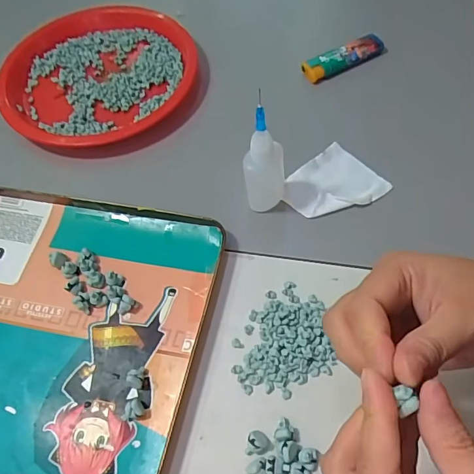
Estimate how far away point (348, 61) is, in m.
0.40
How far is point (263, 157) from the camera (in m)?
0.30
